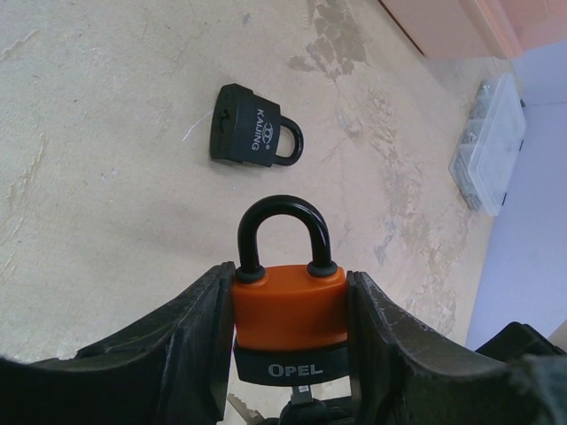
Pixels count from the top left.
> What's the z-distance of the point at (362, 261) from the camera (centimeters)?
44.4 cm
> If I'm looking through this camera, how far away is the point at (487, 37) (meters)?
0.394 m
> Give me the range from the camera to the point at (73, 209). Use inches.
9.5 in
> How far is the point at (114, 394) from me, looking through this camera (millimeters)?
54 mm
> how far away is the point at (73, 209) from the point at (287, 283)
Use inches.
6.8 in
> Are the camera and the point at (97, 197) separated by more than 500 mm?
no
